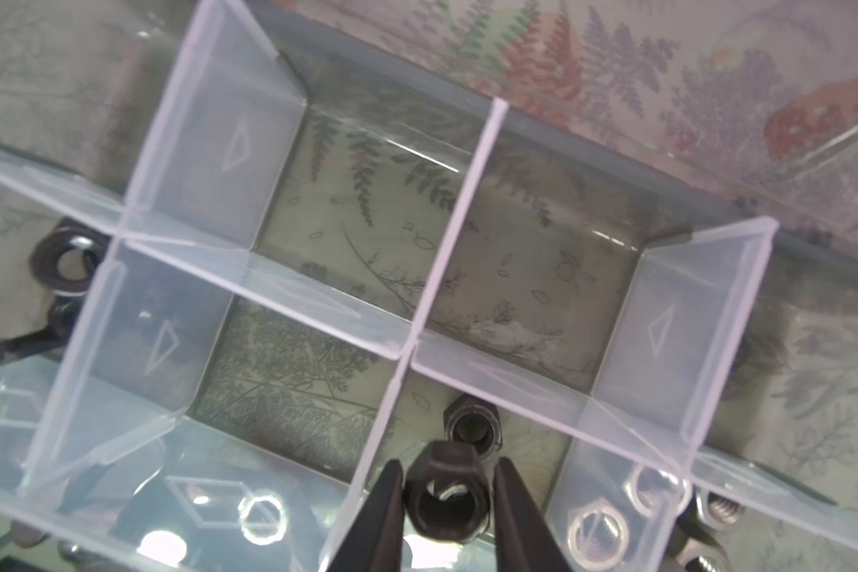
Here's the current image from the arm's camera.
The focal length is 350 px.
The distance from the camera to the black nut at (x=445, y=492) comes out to 0.09 meters.
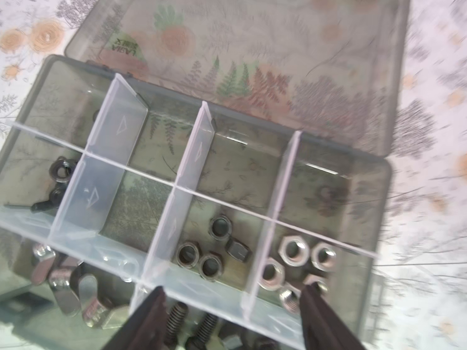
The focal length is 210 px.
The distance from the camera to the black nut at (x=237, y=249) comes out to 0.18 meters.
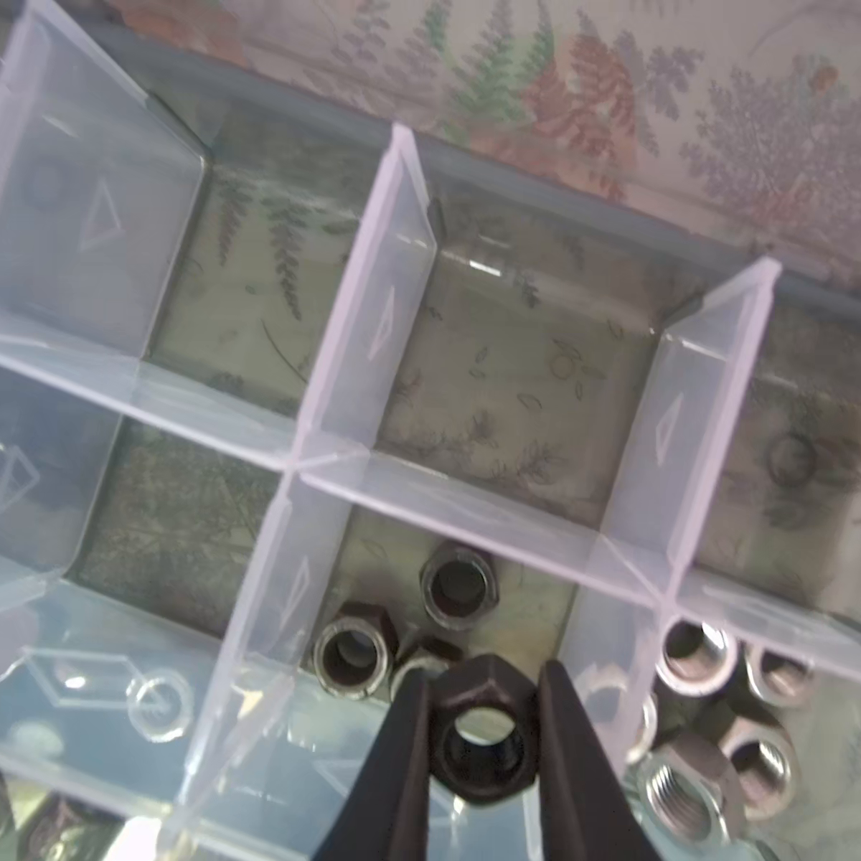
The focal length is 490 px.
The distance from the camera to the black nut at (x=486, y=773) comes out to 0.09 meters.
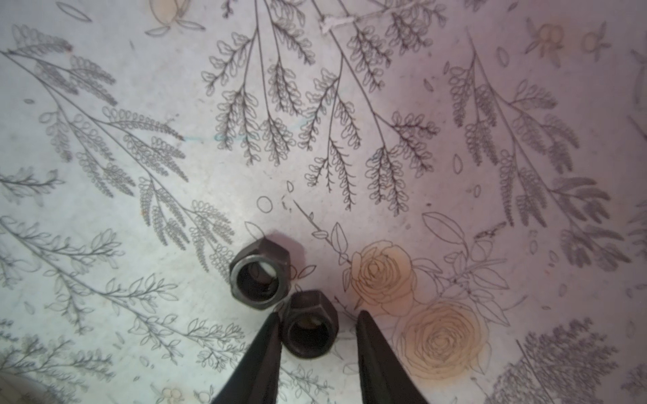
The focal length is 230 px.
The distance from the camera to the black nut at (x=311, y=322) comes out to 0.09 meters.
